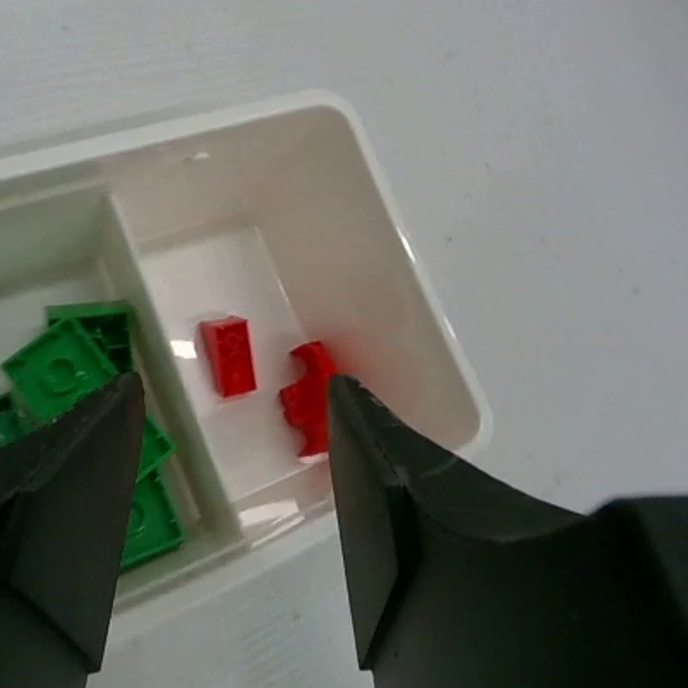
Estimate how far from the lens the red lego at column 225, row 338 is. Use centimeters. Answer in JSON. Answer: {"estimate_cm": 28.9}
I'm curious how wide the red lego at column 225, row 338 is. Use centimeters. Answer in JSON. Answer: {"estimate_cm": 1.9}
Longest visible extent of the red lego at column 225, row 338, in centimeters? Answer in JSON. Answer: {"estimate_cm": 3.4}
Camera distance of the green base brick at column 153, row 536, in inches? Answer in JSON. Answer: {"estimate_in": 9.5}
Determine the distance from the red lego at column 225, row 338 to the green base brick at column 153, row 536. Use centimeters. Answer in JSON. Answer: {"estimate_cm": 8.7}
